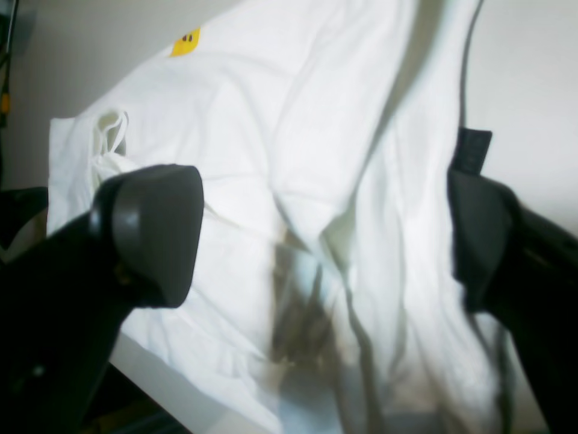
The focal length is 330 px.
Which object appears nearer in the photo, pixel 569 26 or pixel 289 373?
pixel 569 26

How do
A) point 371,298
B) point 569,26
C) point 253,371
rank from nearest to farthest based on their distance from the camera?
point 569,26 → point 371,298 → point 253,371

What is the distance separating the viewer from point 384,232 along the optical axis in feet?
0.370

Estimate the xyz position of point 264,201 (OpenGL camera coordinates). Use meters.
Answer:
(-0.011, 0.008, -0.159)

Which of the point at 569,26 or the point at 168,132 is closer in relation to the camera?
the point at 569,26

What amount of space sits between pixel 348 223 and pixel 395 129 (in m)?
0.037

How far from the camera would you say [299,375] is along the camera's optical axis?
5.68 inches

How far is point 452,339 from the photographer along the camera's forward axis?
97mm

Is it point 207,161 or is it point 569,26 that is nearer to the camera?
point 569,26

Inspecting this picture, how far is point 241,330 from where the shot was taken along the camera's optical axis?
0.169m

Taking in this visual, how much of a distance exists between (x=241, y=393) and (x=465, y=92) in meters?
0.167

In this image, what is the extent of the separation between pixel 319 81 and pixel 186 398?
8.32 inches

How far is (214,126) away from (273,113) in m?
0.046

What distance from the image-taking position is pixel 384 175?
11.3 cm

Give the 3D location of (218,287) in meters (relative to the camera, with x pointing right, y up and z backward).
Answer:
(-0.037, -0.037, -0.178)

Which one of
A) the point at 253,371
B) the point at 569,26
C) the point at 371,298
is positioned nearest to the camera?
the point at 569,26

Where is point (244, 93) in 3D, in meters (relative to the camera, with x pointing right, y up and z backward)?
(-0.022, 0.061, -0.166)

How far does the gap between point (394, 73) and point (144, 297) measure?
0.325 ft

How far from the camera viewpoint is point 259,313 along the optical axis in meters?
0.160

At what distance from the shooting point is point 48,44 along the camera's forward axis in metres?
0.452

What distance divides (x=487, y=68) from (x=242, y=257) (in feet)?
0.426

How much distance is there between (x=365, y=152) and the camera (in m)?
0.114

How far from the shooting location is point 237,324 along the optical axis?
0.170 metres
